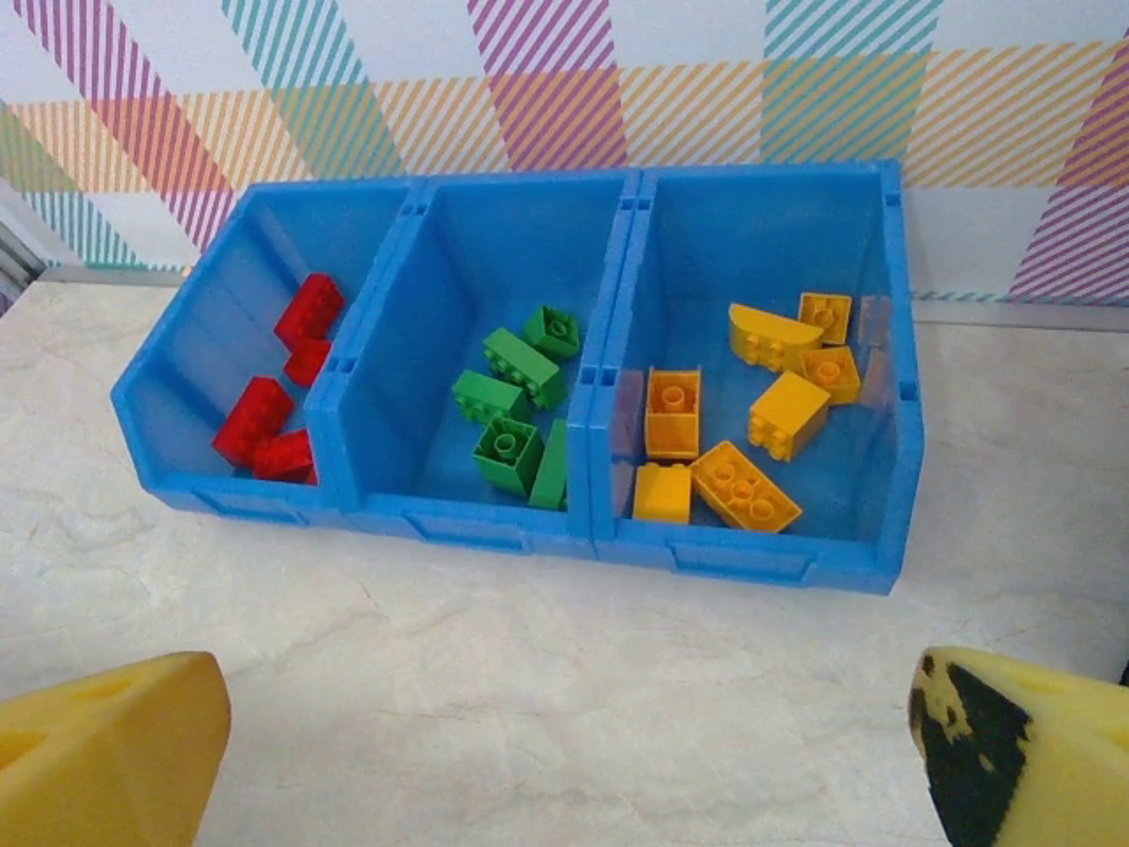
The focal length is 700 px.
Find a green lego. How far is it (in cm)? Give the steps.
Pixel: (507, 454)
Edge pixels: (496, 485), (523, 422)
Apparent span = √((523 − 496)² + (485 − 422)²) = 69 px
True span ≈ 4.3 cm
Depth = focal length × true span ÷ apparent span = 700 × 4.3 ÷ 69 = 43.6 cm
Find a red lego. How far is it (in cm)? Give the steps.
Pixel: (260, 413)
Edge pixels: (229, 462), (279, 383)
Apparent span = √((279 − 229)² + (462 − 383)²) = 93 px
True span ≈ 6.9 cm
Depth = focal length × true span ÷ apparent span = 700 × 6.9 ÷ 93 = 51.9 cm
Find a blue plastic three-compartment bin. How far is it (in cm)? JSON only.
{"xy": [441, 260], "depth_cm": 49.2}
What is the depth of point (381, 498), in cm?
41.2
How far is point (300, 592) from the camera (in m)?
0.45
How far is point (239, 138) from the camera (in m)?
0.55
